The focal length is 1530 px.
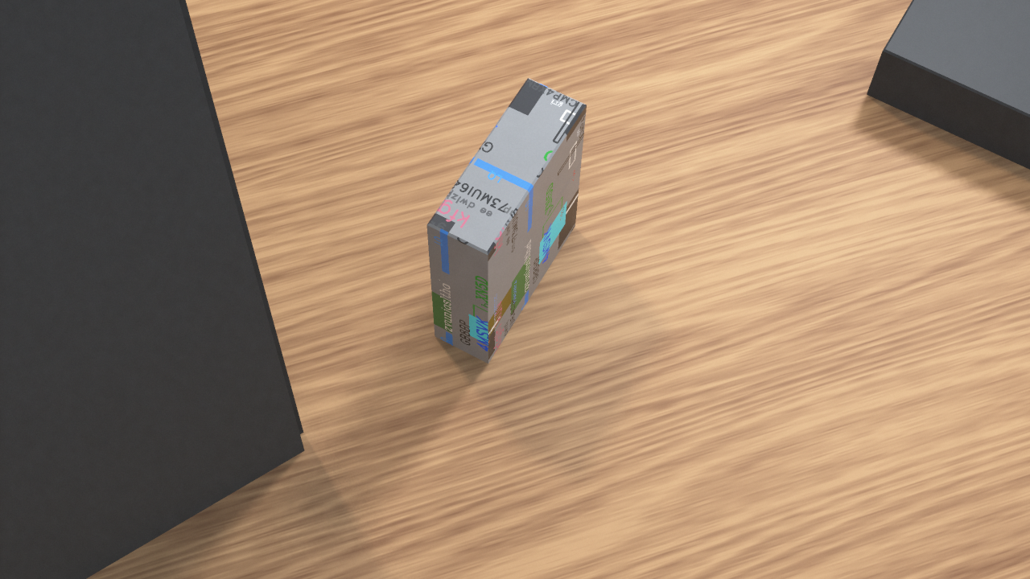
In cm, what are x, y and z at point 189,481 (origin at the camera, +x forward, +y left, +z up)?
(54.7, 11.7, -6.9)

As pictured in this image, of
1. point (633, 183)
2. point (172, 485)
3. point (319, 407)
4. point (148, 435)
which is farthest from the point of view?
point (633, 183)

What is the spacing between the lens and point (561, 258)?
0.627m

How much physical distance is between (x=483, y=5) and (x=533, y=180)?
17.5 cm

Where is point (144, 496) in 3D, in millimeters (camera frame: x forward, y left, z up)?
(535, 130, -73)

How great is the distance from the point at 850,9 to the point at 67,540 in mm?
408

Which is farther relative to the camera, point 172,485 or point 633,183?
point 633,183

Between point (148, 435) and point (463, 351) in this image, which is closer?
point (148, 435)

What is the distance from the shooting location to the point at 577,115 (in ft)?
1.819

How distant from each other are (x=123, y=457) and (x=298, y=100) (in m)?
0.213

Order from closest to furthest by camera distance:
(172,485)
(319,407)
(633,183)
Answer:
1. (172,485)
2. (319,407)
3. (633,183)

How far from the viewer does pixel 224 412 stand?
521 millimetres

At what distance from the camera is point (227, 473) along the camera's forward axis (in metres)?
0.560

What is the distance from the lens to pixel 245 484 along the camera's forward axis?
57.7 centimetres

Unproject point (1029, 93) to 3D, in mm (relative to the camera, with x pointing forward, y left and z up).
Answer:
(630, -212, 81)

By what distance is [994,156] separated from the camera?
2.145ft

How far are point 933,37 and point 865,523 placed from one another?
0.692ft

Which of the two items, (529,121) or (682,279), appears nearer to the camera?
(529,121)

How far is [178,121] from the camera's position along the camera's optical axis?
383 mm

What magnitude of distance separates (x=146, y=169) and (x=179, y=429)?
14.4cm

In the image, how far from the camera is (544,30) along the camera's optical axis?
683 millimetres

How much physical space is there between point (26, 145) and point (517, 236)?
0.228 meters

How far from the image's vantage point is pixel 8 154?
35.6 centimetres
